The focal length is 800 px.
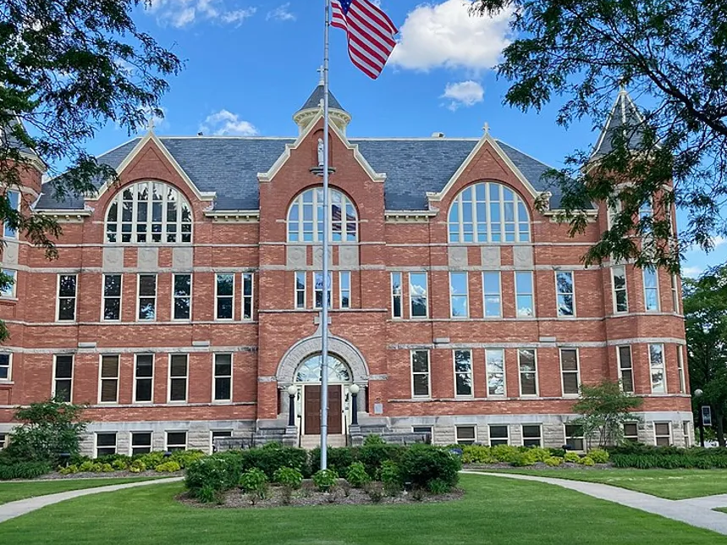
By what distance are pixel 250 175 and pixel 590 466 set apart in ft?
68.5

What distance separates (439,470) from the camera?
19293mm

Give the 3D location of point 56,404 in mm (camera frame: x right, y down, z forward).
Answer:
(-12200, 5262, 31308)

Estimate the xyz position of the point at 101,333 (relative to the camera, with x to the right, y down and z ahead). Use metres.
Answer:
(-11.80, 2.76, 35.54)

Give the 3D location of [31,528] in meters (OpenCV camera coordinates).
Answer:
(-6.13, 4.73, 14.55)

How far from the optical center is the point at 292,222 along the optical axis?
120 ft

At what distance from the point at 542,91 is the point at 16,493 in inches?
696

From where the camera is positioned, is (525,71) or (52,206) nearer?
(525,71)

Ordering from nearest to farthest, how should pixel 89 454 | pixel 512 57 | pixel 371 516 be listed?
1. pixel 512 57
2. pixel 371 516
3. pixel 89 454

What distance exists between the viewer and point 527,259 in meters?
37.6

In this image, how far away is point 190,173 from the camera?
39.5 m

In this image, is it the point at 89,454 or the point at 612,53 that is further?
the point at 89,454

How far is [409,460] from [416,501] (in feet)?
3.59

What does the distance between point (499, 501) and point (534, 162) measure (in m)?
26.8

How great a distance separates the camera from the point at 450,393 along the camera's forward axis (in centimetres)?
3646

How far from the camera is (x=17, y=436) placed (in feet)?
98.5

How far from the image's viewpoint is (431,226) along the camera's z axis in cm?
3755

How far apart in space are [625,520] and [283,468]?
26.9ft

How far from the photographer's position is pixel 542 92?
37.5ft

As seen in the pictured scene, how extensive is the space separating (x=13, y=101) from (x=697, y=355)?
141 feet

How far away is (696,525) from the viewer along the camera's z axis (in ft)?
48.1

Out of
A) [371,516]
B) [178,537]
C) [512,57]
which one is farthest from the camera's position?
[371,516]

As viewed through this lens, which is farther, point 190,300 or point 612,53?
point 190,300
